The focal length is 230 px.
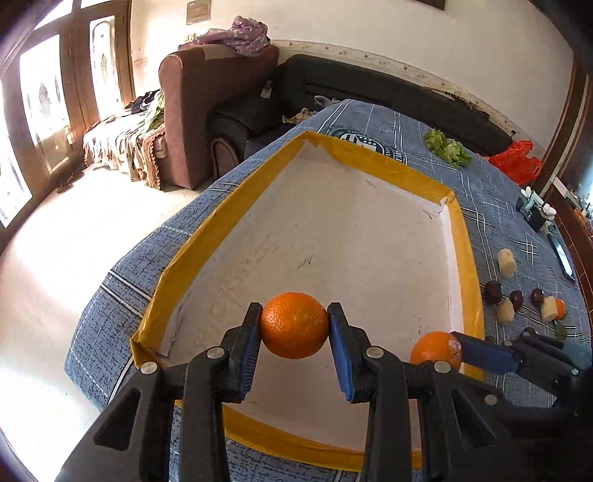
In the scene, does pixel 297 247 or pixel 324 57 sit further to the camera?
pixel 324 57

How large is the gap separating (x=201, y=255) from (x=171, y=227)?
0.222ft

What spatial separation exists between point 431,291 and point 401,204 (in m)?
0.131

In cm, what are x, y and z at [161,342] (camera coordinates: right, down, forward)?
(-8.4, 5.9, 11.6)

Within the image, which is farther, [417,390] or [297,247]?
[297,247]

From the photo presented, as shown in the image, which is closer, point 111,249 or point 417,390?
point 417,390

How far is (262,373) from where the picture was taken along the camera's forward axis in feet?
0.435

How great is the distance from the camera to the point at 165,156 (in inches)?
47.18

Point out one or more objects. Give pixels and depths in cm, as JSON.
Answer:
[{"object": "empty yellow-rimmed tray", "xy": [374, 163], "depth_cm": 28.3}]

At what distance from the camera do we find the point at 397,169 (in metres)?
0.275

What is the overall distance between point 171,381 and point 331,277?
0.150 m

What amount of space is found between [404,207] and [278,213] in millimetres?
169

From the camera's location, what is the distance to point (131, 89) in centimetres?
179.3

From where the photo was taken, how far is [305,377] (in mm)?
135

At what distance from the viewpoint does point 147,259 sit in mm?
165

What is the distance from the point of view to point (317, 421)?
0.116 meters

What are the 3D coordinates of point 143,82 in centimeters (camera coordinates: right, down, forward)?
(-188.8, -208.4, 177.1)

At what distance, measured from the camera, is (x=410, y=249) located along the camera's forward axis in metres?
0.225
